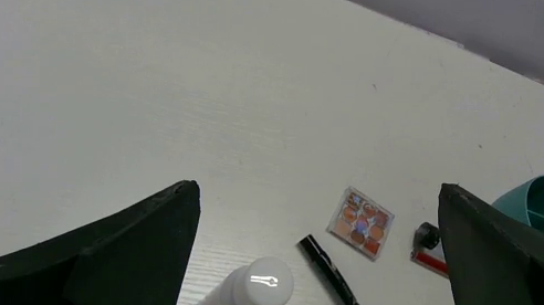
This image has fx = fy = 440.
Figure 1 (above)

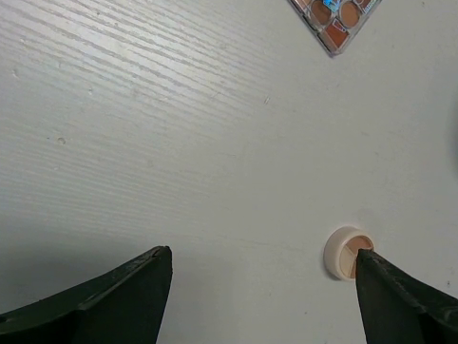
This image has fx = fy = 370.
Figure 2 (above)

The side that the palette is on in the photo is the right.
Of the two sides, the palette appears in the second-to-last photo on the right.
